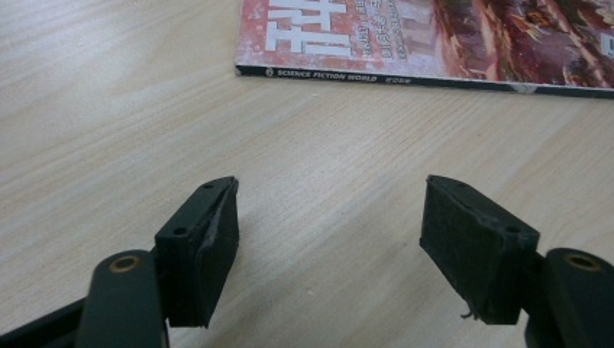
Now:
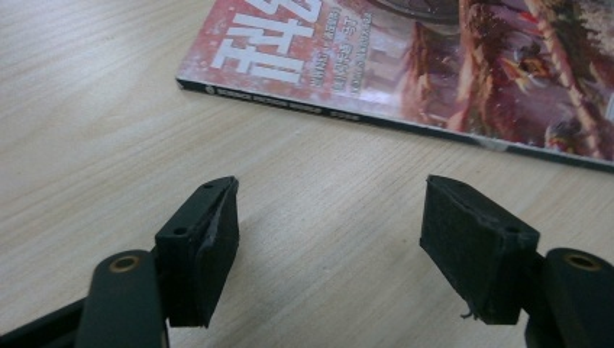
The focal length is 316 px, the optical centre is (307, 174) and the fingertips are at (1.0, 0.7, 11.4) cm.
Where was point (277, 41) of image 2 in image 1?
[317, 19]
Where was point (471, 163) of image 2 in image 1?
[481, 120]
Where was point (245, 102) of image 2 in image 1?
[302, 80]
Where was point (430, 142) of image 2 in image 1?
[461, 97]
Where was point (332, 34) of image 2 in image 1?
[363, 7]
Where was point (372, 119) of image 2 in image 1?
[424, 80]
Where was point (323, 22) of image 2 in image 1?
out of view
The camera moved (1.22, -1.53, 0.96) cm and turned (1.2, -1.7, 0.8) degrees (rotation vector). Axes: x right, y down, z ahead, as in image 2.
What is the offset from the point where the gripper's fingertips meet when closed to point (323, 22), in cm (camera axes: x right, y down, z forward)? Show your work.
Same point in image 1: out of view, so can't triangulate
Depth by eye ≈ 16.4 cm
Right of the camera = (x - centre x) · depth / focal length = (323 - 307) · 16.4 / 316 = 0.8 cm
Down from the camera = (y - centre y) · depth / focal length = (22 - 174) · 16.4 / 316 = -7.9 cm
Offset = (right, down, depth) - fingertips = (0.8, -7.9, 16.4) - (1.0, 0.7, 11.4) = (-0.2, -8.6, 5.0) cm
If I closed now, would that point be between the fingertips? no
